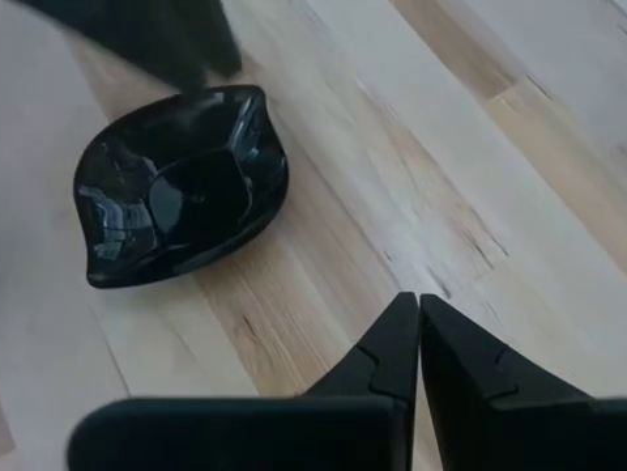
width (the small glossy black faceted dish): 9 centimeters
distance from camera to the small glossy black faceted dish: 18 centimeters
